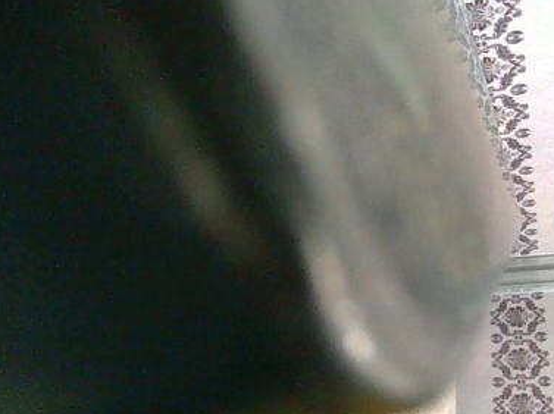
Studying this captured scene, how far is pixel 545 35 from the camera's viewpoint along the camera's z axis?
48.0cm

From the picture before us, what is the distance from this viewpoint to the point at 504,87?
0.53 m

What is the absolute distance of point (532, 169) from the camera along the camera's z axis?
0.61 metres

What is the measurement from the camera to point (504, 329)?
0.73m

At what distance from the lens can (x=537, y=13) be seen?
18.34 inches

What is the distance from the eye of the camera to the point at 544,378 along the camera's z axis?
670mm

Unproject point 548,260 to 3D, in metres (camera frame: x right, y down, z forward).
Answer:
(0.359, 0.070, 0.729)

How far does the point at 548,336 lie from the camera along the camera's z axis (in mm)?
698

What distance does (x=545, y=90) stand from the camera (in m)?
0.53

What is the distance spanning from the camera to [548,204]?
0.65 meters
